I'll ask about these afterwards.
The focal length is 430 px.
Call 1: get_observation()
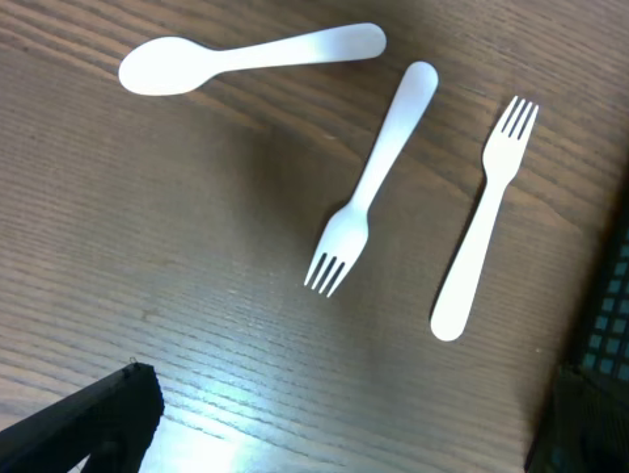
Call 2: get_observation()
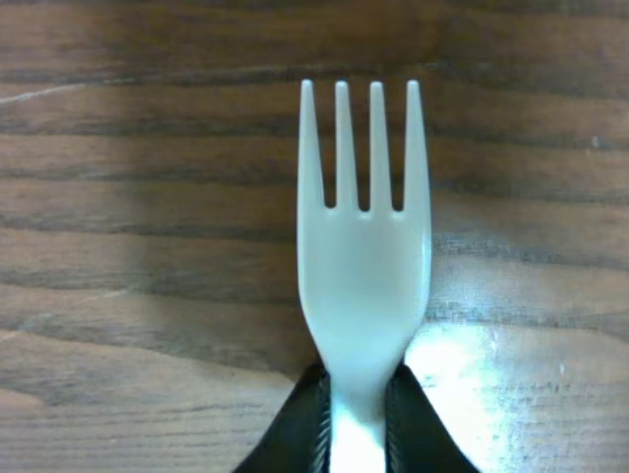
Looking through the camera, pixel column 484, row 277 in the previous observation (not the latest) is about 26.9 cm away.
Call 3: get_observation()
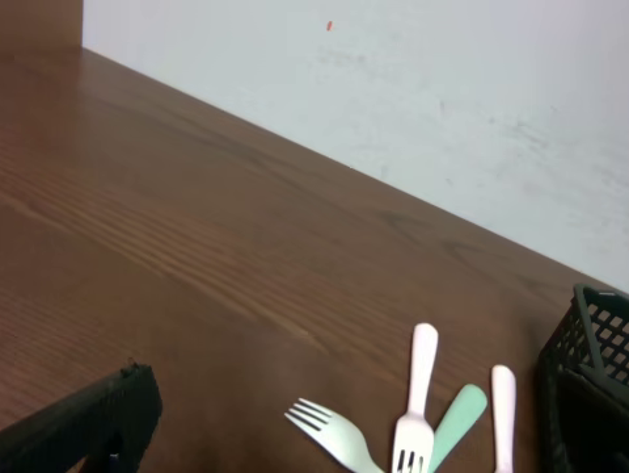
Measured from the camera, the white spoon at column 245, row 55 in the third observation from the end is 26.1 cm away.
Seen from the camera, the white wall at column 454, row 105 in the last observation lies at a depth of 52.8 cm.
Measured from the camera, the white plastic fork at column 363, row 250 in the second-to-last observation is 8.0 cm away.
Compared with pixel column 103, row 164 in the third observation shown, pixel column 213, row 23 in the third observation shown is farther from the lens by 14.4 cm.
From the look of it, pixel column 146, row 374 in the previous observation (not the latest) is 10.0 cm from the camera.
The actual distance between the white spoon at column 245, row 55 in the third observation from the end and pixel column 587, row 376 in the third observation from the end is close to 24.6 cm.
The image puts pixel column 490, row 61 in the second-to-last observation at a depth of 7.0 cm.
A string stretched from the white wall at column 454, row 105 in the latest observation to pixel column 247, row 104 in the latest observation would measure 29.6 cm.
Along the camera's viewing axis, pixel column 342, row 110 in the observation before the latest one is 7.5 cm out.
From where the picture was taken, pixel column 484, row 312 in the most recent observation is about 44.1 cm away.
